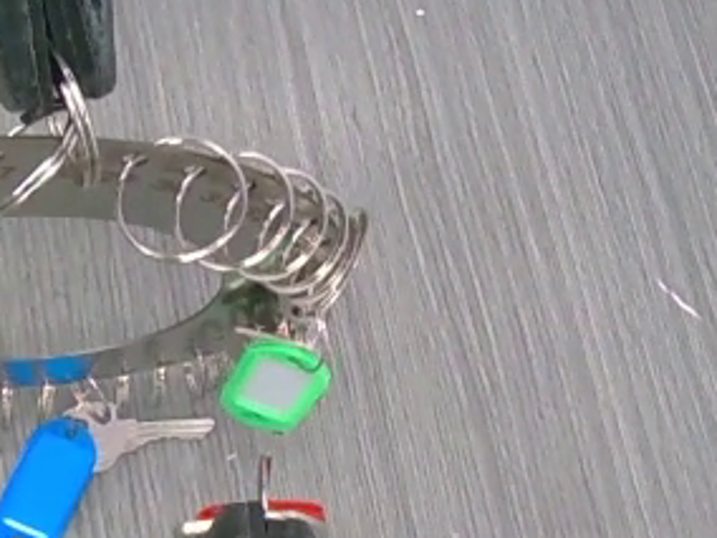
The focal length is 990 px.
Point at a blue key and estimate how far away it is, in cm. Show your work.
Position in the image: (54, 471)
Endpoints: (11, 476), (76, 509)
Size in pixels = √((76 − 11)² + (509 − 476)²) = 73 px
True size ≈ 2.2 cm
Depth = focal length × true size / size in pixels = 990 × 2.2 / 73 = 29.8 cm
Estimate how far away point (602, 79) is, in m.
0.42
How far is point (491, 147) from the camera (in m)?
0.40
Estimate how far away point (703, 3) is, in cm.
45.3
